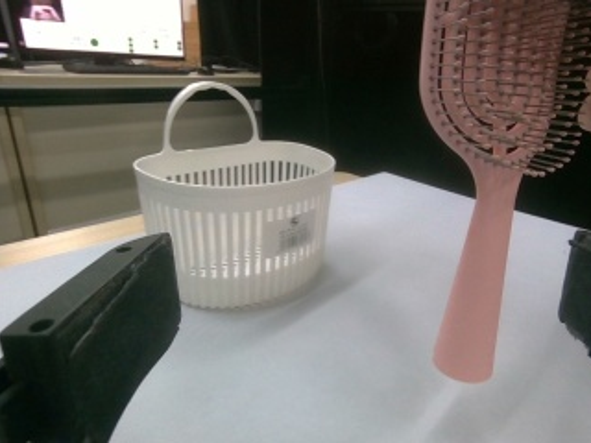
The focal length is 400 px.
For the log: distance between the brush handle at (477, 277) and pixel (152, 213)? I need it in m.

roughly 0.217m

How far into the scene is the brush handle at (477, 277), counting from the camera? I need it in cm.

roughly 18.1cm

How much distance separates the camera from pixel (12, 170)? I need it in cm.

roughly 126.6cm

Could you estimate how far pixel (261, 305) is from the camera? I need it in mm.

roughly 313mm

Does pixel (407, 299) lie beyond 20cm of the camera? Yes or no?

yes

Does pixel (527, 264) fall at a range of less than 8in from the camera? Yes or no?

no

